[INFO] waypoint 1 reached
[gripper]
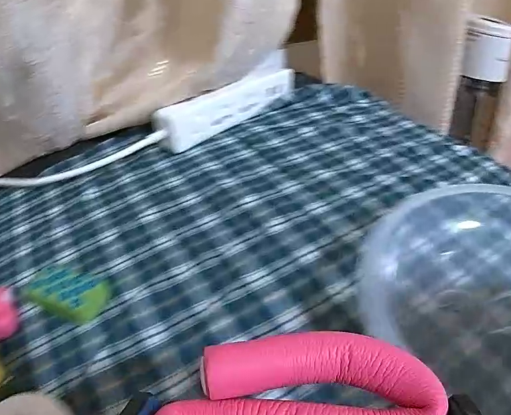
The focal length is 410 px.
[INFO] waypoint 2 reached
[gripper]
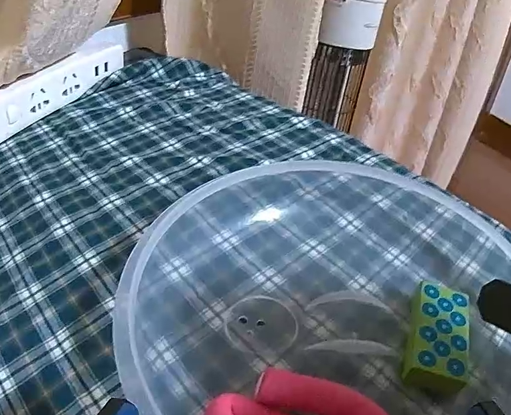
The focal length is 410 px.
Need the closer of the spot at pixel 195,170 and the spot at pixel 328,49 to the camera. the spot at pixel 195,170
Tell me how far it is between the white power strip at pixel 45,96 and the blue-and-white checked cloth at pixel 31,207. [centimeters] approx. 16.2 centimetres
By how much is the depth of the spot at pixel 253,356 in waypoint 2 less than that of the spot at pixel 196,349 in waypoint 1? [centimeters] 3.7 centimetres
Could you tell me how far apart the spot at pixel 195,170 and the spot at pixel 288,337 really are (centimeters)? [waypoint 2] approx. 15.3 centimetres
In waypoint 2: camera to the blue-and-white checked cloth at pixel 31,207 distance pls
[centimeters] approx. 26.3 centimetres
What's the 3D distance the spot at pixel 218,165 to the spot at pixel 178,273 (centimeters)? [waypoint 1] approx. 14.5 centimetres
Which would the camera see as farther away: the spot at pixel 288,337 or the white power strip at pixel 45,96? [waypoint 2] the white power strip at pixel 45,96
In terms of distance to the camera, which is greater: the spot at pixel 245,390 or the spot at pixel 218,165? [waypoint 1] the spot at pixel 218,165
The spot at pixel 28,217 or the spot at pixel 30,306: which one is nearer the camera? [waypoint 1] the spot at pixel 30,306
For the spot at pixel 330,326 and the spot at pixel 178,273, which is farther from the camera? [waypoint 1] the spot at pixel 178,273
